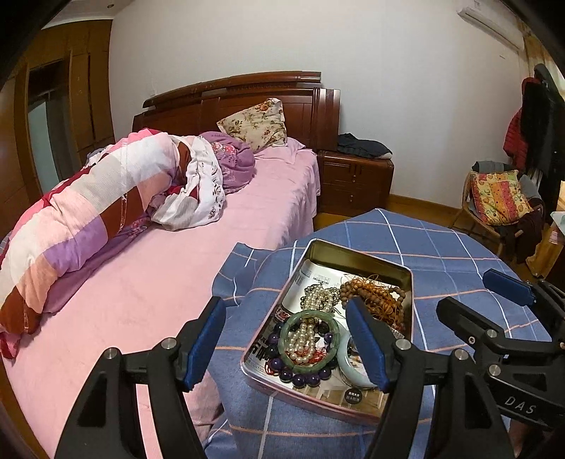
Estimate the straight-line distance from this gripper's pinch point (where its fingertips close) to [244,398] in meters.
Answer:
0.126

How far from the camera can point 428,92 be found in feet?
3.784

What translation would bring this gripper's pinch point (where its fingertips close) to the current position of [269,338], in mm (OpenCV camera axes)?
(-15, 63, 78)

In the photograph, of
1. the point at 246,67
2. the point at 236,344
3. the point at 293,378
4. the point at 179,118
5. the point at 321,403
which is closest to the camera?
the point at 321,403

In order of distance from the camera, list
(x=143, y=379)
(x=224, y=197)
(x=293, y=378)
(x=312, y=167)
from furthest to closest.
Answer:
1. (x=312, y=167)
2. (x=224, y=197)
3. (x=293, y=378)
4. (x=143, y=379)

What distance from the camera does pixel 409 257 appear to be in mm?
330

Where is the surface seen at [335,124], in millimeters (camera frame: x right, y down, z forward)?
(361, -838, 1336)

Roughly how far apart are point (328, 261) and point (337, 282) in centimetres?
3.5

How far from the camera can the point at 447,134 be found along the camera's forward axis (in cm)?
130.2

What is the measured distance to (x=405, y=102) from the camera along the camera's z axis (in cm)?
127.7

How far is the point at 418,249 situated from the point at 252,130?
50.29 inches

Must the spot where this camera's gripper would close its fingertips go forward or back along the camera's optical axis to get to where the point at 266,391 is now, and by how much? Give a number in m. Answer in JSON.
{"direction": "forward", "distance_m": 0.034}

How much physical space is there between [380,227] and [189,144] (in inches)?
32.23

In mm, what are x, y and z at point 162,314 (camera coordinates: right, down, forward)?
(-270, 157, 411)

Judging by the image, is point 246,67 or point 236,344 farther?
point 246,67

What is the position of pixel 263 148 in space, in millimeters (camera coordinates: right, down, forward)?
(-136, -606, 1293)

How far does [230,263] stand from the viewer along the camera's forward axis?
0.526m

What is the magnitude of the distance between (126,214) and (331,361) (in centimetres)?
67.7

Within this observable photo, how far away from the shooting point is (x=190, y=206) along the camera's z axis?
26.36 inches

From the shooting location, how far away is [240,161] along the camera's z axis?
919mm

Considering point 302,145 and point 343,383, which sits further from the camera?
point 302,145

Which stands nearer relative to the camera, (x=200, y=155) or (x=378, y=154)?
(x=200, y=155)

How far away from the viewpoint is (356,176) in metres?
1.390

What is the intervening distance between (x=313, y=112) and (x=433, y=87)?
3.615ft

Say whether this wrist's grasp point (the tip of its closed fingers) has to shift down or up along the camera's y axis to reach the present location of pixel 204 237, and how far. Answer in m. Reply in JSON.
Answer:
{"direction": "up", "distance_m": 0.055}

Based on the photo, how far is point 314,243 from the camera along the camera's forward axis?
0.989 ft

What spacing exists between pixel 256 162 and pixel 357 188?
72.1 centimetres
